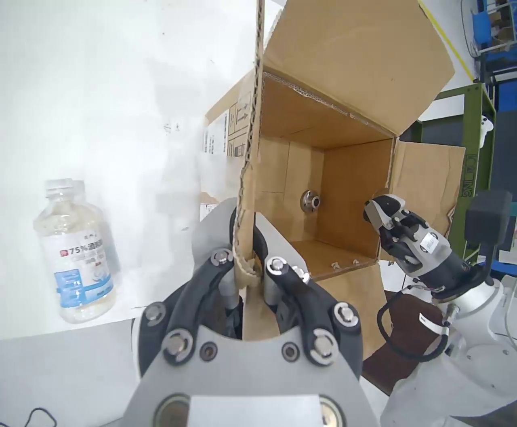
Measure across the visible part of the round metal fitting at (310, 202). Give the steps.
Actual size ≈ 4.6 cm
Opposite edges: (310, 190), (310, 212)
Size in the image = 212 − 190 = 22 px
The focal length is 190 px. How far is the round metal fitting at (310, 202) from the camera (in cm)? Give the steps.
Depth = focal length × actual size ÷ size in the image = 190 × 4.6 ÷ 22 = 39.7 cm
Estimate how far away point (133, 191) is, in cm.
29.4
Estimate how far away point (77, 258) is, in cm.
22.0
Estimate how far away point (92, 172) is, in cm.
26.5
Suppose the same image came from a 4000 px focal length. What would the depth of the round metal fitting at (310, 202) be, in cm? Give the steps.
Depth = focal length × actual size ÷ size in the image = 4000 × 4.6 ÷ 22 = 836.4 cm
